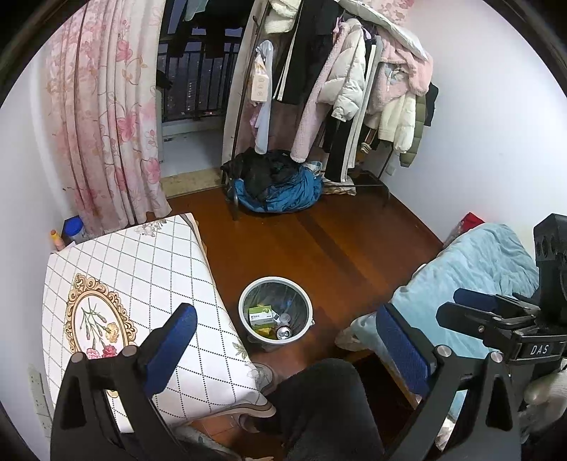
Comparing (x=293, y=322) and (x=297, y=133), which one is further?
(x=297, y=133)

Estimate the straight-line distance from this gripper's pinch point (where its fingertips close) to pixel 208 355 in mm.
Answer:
367

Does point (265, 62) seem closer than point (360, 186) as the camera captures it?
Yes

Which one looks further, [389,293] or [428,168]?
[428,168]

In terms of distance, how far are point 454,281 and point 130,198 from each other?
1.530m

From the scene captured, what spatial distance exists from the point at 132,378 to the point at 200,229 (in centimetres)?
122.5

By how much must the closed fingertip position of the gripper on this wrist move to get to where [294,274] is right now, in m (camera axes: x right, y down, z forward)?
(0.052, 0.136, 0.991)

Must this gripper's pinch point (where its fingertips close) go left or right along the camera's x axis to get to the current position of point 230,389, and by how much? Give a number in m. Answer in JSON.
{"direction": "left", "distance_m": 0.108}

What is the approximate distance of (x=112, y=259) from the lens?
0.476 meters

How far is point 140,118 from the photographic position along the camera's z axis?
0.761 metres

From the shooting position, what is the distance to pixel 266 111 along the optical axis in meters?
1.015

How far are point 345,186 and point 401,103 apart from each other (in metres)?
0.854

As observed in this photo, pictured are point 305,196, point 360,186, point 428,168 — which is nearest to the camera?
point 305,196

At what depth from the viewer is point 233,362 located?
0.395 metres

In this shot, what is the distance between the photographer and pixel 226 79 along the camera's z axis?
201.9 centimetres

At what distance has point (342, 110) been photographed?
89.1cm

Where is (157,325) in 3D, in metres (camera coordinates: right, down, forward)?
(-0.284, 0.189, 0.404)

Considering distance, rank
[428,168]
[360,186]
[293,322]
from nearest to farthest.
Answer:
1. [293,322]
2. [428,168]
3. [360,186]

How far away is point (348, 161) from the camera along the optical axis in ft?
4.091

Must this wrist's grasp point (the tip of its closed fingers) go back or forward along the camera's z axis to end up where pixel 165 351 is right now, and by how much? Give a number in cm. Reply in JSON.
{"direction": "back", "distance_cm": 5.8}

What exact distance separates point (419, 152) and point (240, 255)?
66.63 inches

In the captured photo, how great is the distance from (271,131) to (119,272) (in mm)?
1236

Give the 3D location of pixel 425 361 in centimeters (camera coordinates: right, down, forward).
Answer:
(5.3, 4.5, 6.0)

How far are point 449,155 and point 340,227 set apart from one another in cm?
115.1

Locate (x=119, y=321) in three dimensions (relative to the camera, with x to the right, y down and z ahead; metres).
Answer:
(-0.385, 0.187, 0.378)

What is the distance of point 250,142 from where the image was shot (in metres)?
1.288

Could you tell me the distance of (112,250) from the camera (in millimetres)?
494
